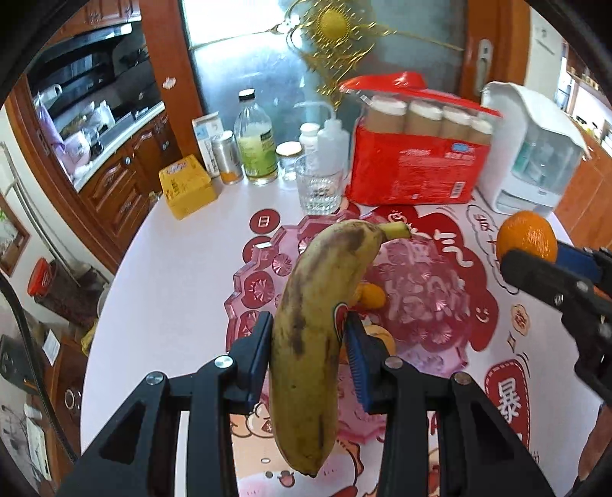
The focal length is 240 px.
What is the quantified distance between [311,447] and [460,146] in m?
0.44

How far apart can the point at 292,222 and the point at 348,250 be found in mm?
301

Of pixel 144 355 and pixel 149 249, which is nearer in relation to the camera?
pixel 144 355

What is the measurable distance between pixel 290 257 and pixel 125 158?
140.1 centimetres

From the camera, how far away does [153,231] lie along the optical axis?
0.43 metres

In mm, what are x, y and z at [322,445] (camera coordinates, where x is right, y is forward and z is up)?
(8, 81, -84)

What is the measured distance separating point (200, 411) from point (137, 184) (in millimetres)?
1602

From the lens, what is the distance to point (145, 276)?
1.177 feet

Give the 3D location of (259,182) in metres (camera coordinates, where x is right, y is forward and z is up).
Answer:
(-0.095, 0.475, 0.162)

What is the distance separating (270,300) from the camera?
284 millimetres

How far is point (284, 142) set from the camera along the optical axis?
1.587ft

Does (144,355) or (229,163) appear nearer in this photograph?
(144,355)

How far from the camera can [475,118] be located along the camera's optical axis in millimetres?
286

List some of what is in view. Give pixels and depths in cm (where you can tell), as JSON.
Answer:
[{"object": "spotted yellow banana", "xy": [318, 325], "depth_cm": 9.6}, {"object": "pink glass fruit plate", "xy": [260, 283]}]

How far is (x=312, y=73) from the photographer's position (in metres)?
0.39

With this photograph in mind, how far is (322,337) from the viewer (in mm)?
94

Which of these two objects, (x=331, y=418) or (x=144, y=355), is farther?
(x=144, y=355)

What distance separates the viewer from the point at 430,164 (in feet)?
1.09
